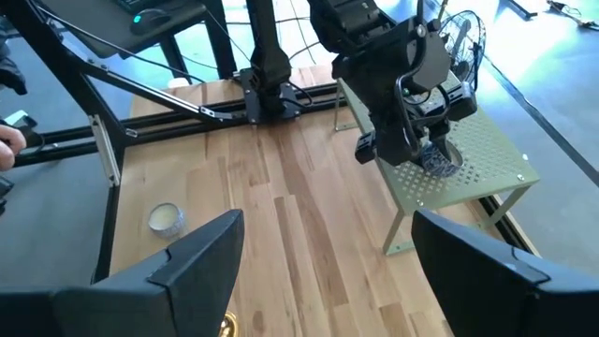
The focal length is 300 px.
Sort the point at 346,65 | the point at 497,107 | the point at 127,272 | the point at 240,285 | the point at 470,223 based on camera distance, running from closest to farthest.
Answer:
the point at 127,272
the point at 346,65
the point at 240,285
the point at 470,223
the point at 497,107

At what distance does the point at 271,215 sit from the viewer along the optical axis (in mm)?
611

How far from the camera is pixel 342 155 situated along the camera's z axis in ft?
2.29

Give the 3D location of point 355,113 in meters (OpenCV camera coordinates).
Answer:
(0.088, -0.098, 0.538)

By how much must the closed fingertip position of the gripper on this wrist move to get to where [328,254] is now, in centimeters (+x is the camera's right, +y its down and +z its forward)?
(3.1, 13.8, 45.3)

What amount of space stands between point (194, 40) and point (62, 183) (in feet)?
4.23

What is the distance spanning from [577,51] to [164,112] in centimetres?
309.5

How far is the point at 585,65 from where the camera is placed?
2.27 metres

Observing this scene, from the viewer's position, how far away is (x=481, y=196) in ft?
1.51

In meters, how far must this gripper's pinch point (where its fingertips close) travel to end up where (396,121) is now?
0.31

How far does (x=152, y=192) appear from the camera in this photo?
0.65 m

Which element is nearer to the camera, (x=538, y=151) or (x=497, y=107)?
(x=538, y=151)

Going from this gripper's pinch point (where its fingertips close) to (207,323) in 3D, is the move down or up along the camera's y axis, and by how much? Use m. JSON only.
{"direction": "down", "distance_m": 0.020}

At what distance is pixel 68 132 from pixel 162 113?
220mm

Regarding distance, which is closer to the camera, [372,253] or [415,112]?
[415,112]

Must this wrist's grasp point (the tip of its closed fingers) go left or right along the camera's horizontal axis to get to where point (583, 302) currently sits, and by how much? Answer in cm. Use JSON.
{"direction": "right", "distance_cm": 3.5}

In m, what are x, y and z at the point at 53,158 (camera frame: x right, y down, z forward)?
(-0.589, -0.025, 0.704)

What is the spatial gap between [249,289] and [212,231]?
48.8 cm

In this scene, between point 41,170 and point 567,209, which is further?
point 41,170

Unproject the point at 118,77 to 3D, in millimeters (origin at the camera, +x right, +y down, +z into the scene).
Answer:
(-361, -178, 581)

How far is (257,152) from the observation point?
706mm

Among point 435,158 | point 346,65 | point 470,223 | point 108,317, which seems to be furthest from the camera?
point 470,223

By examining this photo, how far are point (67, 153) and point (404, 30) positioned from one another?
0.77m

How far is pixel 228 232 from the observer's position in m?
0.09

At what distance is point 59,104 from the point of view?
2.01m

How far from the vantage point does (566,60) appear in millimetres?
2319

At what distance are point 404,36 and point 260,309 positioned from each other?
0.46m
